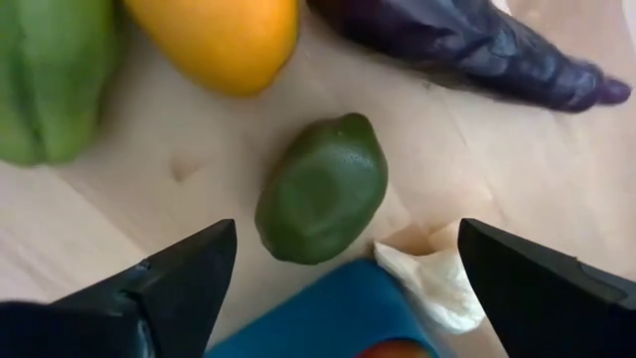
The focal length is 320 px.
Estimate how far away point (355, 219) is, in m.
0.142
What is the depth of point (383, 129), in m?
0.174
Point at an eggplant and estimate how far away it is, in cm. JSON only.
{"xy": [460, 35], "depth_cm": 12.2}
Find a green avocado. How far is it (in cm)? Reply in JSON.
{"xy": [325, 189], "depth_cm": 13.7}
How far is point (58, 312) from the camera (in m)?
0.045
